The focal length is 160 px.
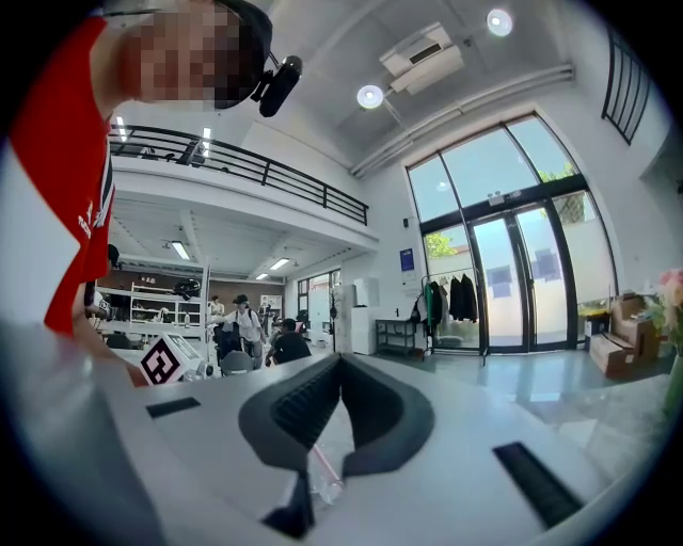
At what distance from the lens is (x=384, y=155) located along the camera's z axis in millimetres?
3393

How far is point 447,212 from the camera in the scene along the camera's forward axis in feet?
9.180

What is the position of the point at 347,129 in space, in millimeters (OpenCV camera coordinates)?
(134, -3851, 3530)

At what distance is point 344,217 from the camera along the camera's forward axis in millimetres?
3148

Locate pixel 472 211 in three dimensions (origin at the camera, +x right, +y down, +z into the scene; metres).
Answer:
(2.413, -1.116, 2.420)

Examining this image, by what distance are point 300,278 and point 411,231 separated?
411.1cm

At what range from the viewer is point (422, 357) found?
8.288 feet

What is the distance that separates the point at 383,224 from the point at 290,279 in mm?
4037

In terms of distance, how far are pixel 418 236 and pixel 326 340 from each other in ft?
12.168

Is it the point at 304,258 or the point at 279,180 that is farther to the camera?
the point at 304,258

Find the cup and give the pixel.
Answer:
(320, 476)

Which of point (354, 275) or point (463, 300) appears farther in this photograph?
point (354, 275)

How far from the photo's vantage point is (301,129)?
323.4 centimetres

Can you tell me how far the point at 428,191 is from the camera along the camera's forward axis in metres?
3.134

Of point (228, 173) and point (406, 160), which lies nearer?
point (228, 173)

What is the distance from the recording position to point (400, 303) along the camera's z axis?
3.105 meters

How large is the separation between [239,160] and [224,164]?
0.998 ft

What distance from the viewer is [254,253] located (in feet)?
13.306
